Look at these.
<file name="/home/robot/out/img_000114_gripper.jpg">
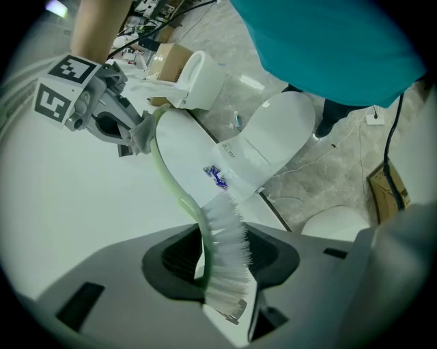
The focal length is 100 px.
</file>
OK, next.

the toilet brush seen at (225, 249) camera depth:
3 inches.
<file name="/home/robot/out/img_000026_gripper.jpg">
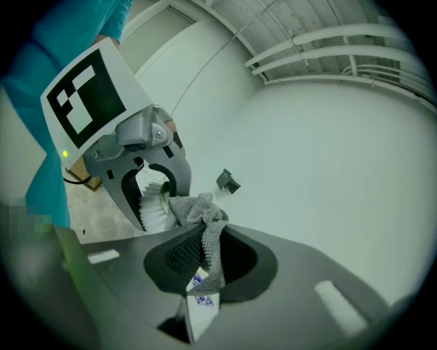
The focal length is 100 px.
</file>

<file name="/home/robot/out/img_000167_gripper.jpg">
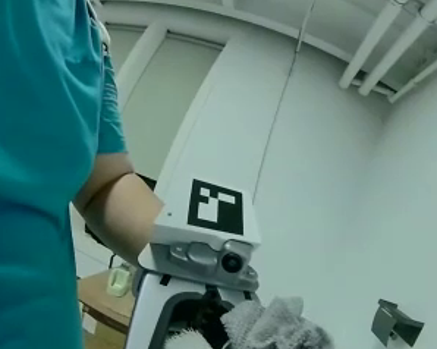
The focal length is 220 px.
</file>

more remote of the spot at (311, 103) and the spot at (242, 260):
The spot at (311, 103).
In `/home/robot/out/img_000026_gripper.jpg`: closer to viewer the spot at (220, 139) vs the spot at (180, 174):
The spot at (180, 174).
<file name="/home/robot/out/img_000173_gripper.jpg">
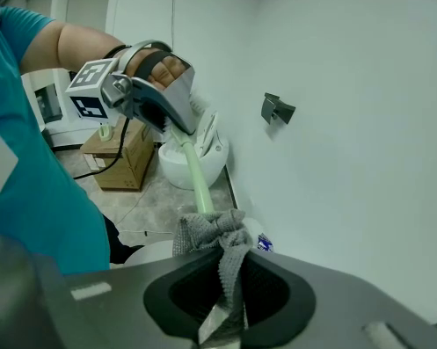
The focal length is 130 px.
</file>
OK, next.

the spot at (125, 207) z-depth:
51 inches.
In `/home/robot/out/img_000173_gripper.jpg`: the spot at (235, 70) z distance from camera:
51 inches.
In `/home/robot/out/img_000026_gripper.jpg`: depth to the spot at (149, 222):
4 inches.
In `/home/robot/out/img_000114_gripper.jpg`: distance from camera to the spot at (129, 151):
22 inches.
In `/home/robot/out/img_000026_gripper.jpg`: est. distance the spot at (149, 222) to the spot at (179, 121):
64 inches.
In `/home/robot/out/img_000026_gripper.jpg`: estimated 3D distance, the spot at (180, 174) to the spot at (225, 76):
74 inches.
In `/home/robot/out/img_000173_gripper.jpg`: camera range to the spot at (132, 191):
57 inches.
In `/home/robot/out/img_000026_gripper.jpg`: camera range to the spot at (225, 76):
49 inches.
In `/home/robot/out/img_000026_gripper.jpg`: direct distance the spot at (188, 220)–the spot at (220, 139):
56 inches.
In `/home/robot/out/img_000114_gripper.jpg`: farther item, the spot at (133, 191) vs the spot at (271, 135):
The spot at (271, 135).
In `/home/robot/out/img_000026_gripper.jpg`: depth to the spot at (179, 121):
56 inches.
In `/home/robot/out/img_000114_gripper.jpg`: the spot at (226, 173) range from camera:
23 inches.
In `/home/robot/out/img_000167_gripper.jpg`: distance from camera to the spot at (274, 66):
76 inches.
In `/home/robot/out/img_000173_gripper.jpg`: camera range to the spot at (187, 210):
52 inches.
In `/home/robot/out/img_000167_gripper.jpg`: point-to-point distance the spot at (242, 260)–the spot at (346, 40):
85 inches.
